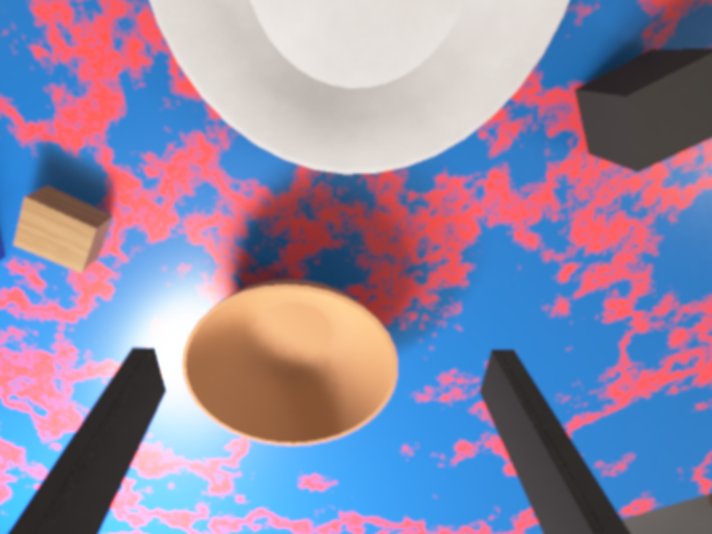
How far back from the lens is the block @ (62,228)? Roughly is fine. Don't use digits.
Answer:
Two hundred two millimetres.
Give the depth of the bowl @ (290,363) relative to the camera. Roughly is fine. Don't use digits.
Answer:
Two hundred eighty-six millimetres.
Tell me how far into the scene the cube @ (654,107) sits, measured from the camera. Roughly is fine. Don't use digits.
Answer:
One hundred eighty-three millimetres.
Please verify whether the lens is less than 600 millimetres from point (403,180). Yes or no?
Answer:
Yes.
